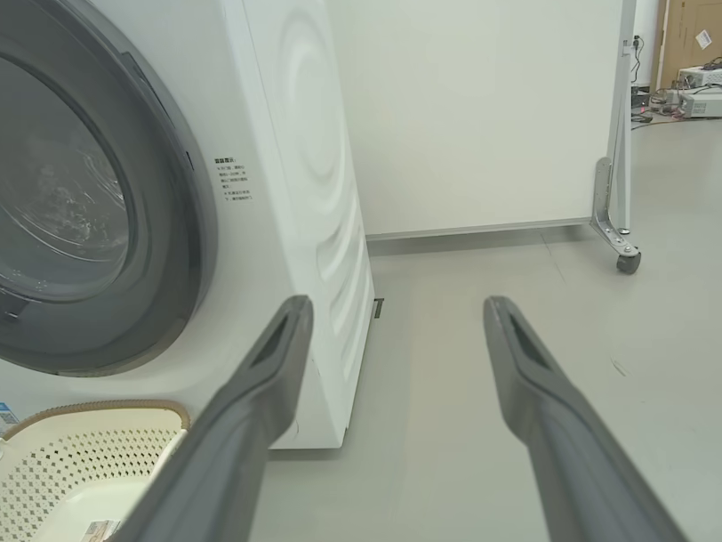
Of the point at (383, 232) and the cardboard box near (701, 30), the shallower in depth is the point at (383, 232).
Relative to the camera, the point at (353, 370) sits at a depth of 758 mm.
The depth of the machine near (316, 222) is 611 mm.
